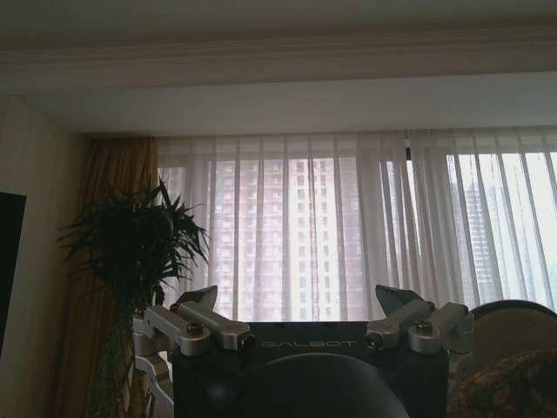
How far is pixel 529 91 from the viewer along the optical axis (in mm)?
1930

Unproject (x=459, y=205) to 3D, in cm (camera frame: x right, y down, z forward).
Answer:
(130.1, -4.5, 249.0)

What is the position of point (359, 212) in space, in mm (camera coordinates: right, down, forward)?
(568, 5, 2486)

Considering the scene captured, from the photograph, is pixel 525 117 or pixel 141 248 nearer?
pixel 141 248

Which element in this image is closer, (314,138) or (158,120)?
(158,120)

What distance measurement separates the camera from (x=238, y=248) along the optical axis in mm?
2463

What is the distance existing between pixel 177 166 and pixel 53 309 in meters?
1.273

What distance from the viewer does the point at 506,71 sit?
1743mm

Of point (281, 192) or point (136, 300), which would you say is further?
point (281, 192)

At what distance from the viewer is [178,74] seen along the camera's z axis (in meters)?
1.830

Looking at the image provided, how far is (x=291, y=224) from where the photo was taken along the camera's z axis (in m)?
2.489

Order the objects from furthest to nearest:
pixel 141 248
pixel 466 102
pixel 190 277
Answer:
1. pixel 190 277
2. pixel 466 102
3. pixel 141 248

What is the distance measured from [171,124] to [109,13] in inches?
30.38

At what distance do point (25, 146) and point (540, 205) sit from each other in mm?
3403

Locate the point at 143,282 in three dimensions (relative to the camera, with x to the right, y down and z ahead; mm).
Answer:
(-695, 357, 1729)

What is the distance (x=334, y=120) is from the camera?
2.304 m

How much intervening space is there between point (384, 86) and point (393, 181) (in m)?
0.858

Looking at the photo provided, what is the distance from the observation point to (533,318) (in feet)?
5.522

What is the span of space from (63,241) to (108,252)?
824 mm

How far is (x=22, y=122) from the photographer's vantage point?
1.957 metres

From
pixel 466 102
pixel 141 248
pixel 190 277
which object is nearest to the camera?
pixel 141 248

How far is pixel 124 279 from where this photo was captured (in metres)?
1.709

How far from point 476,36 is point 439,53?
0.211m
